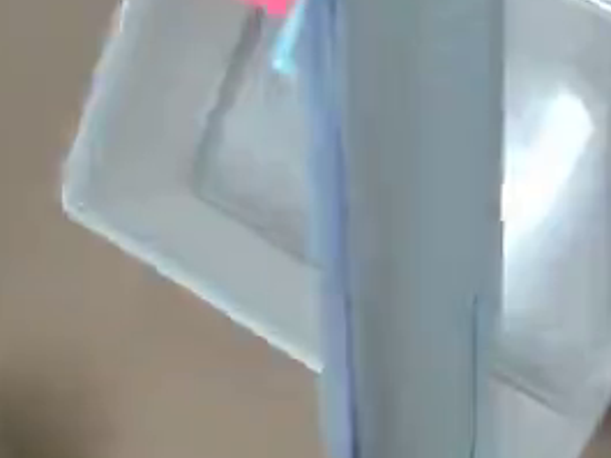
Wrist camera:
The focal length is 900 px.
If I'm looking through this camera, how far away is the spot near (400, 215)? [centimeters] About 13.5 cm from the camera.
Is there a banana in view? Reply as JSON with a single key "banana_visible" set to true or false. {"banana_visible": false}
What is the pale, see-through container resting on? The container is resting on a plain brown surface.
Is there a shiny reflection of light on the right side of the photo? Yes, there is a bright white glare on the right side.
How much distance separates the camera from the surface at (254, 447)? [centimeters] Depth: 60.7 cm.
